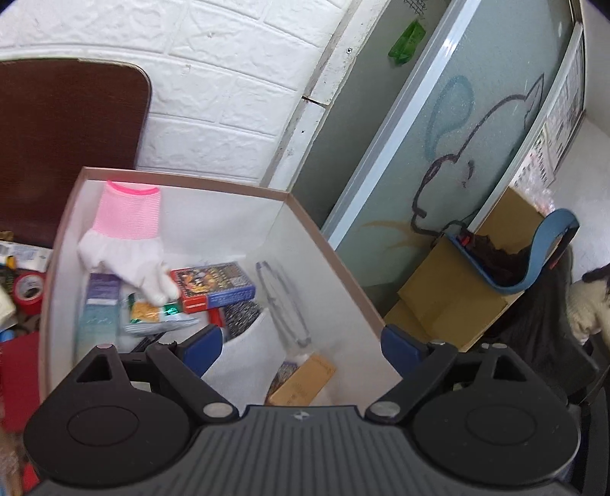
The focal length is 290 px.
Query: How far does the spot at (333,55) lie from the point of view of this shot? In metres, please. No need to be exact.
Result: It's about 0.31 m away.
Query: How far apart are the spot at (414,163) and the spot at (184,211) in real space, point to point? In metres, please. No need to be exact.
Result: That's roughly 0.48 m.
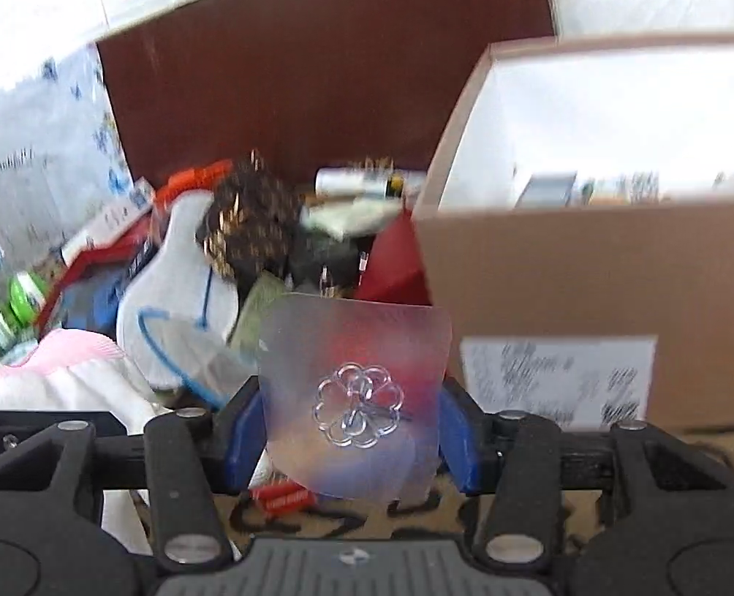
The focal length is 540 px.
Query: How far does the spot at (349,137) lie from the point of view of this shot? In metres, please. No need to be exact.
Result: It's about 0.51 m away.
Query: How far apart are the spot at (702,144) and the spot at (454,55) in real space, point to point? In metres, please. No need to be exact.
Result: That's roughly 0.23 m.
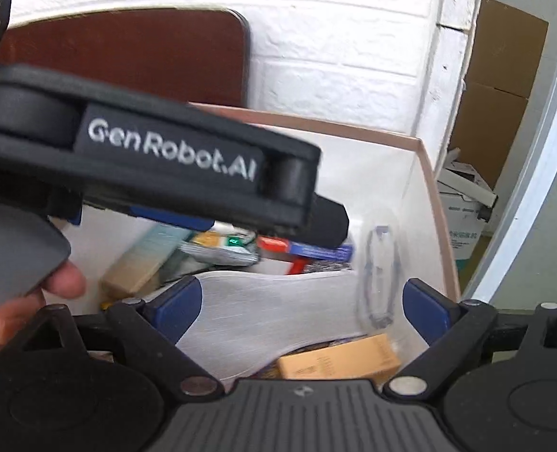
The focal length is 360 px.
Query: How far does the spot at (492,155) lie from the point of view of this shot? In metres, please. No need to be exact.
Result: It's about 1.28 m away.
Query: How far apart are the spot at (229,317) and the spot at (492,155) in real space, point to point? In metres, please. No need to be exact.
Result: That's roughly 1.43 m.
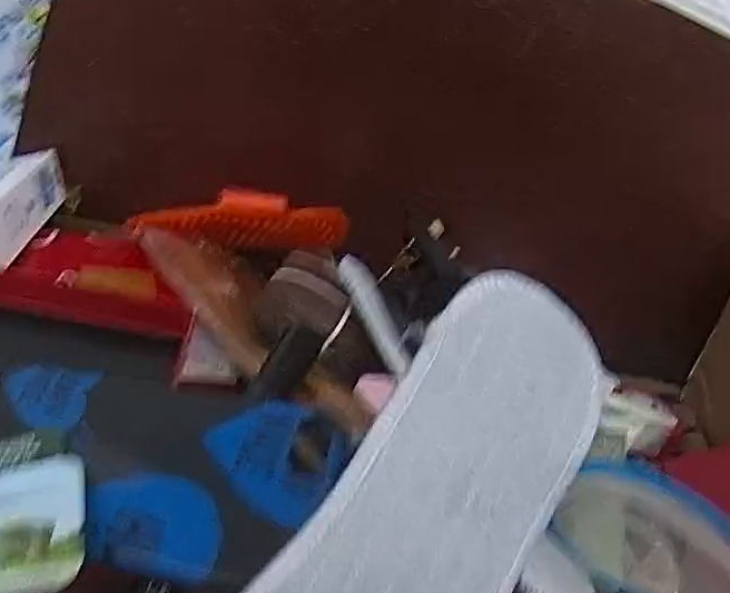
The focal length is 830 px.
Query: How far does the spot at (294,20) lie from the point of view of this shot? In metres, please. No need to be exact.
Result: It's about 0.44 m away.
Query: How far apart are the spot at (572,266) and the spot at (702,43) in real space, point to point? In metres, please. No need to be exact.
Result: That's roughly 0.16 m.
